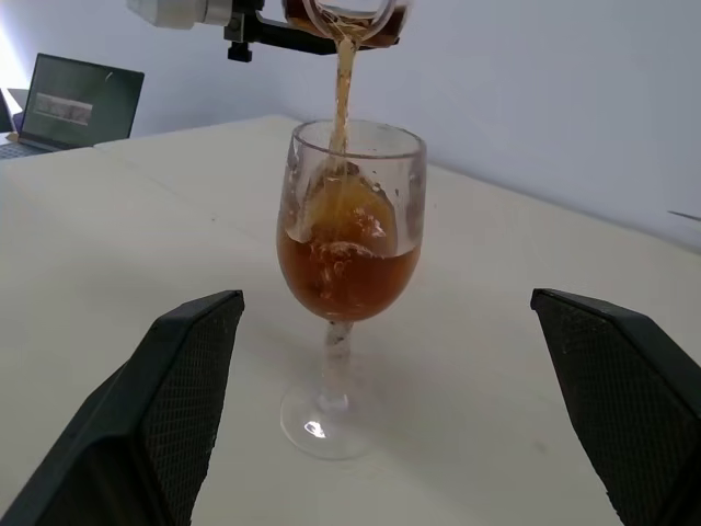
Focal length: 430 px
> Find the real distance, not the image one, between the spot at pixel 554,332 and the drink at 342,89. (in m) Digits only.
0.157
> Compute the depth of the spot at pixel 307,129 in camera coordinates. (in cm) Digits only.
18.7
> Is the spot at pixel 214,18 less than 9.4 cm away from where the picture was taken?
No
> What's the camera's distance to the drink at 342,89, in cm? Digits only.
20.7
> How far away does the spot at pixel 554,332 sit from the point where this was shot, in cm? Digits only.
9.4
